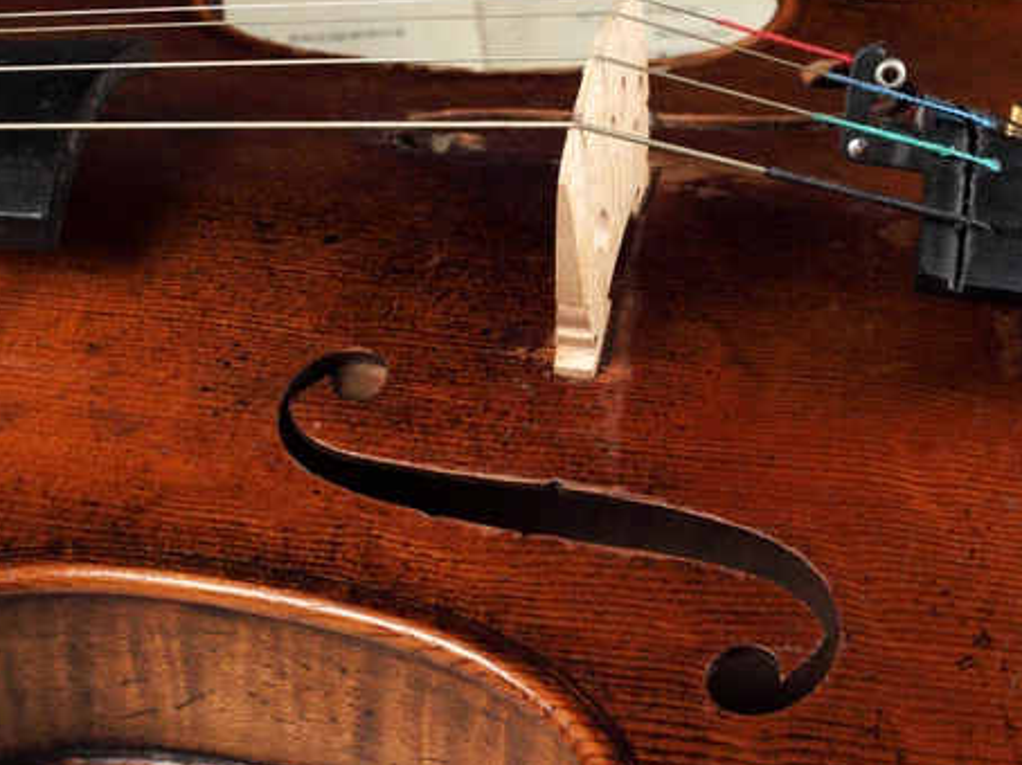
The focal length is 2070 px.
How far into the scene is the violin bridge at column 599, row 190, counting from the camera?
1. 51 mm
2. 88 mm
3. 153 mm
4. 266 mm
4.
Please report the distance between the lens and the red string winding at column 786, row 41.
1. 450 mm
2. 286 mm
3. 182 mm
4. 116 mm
2.
